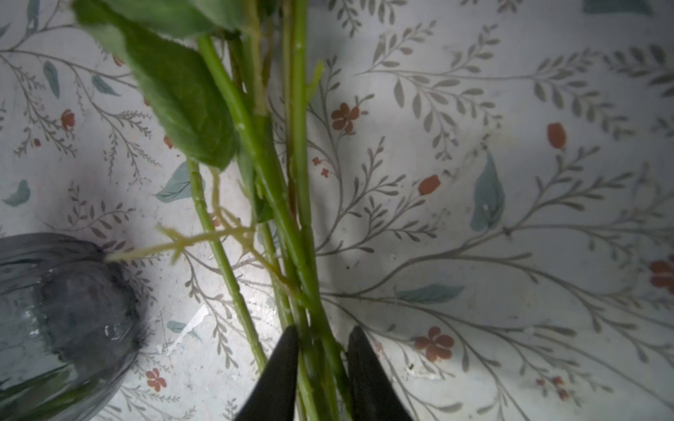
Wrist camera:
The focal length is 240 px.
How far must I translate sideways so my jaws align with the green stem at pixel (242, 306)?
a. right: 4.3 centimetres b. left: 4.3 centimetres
b
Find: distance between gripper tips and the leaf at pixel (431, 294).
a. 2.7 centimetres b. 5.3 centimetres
b
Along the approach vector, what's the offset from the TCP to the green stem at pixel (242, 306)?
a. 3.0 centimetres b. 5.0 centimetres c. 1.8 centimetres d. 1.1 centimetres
a
